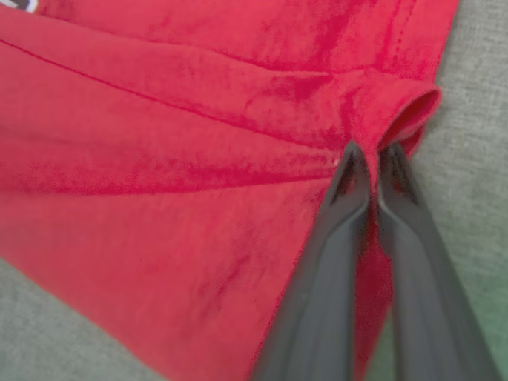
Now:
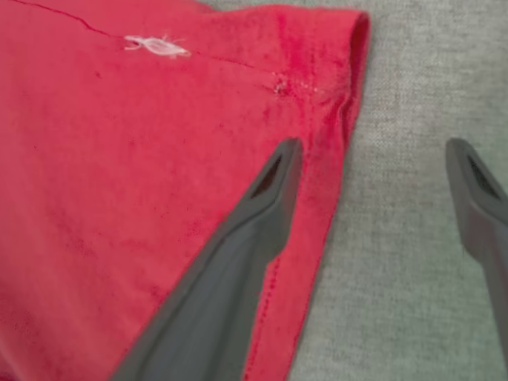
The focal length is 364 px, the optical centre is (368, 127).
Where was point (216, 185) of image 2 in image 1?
[393, 79]
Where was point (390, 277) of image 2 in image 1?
out of view
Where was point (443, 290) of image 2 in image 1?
out of view
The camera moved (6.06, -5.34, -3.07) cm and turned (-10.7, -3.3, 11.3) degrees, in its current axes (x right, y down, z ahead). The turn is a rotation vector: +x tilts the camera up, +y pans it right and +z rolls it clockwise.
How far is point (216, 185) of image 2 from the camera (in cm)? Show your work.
Same point in image 1: (393, 79)
Lens distortion: small
Without the rotation = (393, 79) rotated by (10.7, 3.3, -11.3) degrees = (398, 1)
Disparity in y = 1 − 185 = -184 px
Pixels from centre = 1 − 127 = -126 px
Depth = (focal length × move down − pixels from centre × move ahead) / disparity = (364 × (-5.34) − (-126) × (-3.07)) / (-184) = (-1943.76 − 386.82) / (-184) = -2330.58 / (-184) = 12.7 cm
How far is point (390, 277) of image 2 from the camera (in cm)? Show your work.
Same point in image 1: out of view, so can't triangulate
Depth ≈ 11.5 cm
